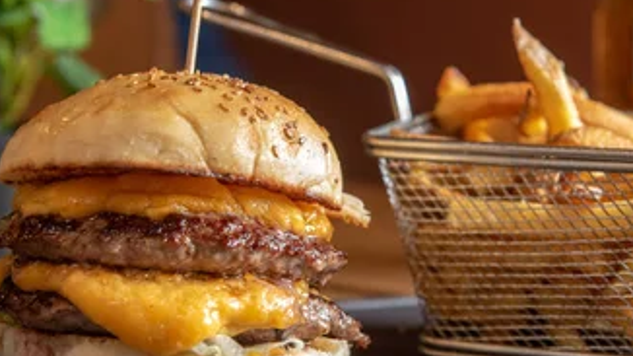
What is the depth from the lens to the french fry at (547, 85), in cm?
53.8
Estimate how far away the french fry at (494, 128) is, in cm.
57.9
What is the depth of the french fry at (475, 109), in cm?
57.8
